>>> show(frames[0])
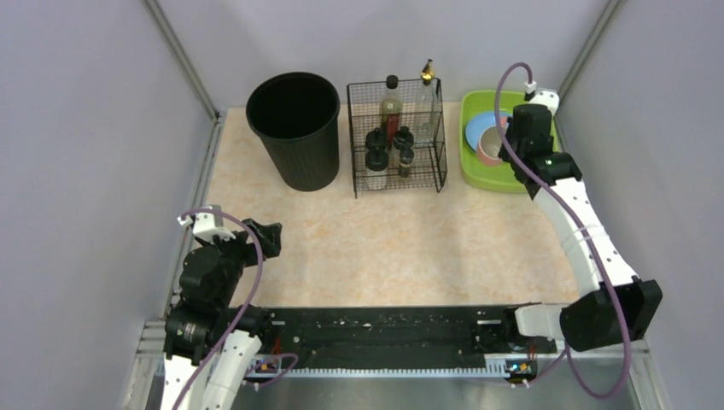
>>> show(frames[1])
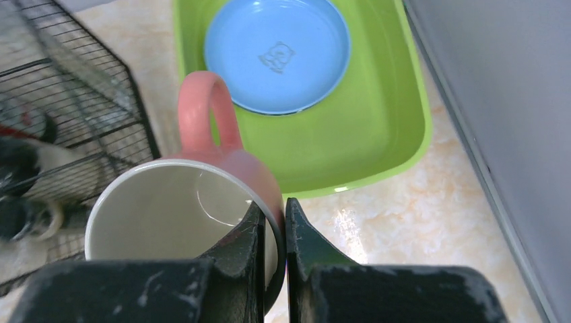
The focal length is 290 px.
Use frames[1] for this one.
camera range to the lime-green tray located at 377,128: 412 millimetres
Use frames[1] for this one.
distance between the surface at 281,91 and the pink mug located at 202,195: 265 millimetres
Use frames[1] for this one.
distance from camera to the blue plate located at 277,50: 424 millimetres
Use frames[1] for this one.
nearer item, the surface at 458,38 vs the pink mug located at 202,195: The pink mug located at 202,195
